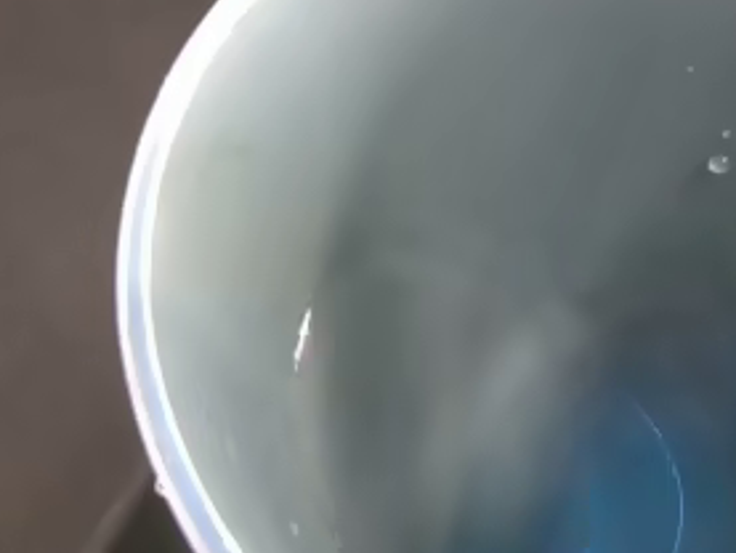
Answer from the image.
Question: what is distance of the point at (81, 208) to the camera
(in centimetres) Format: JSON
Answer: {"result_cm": 30.6}

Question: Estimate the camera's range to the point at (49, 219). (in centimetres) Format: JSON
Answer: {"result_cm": 29.7}

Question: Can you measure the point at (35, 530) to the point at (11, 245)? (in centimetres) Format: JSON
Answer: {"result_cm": 8.8}

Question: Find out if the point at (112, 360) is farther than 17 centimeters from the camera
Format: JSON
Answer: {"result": true}

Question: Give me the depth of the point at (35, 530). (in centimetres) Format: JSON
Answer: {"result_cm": 27.7}

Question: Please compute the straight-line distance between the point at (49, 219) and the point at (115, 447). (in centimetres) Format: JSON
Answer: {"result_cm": 7.7}

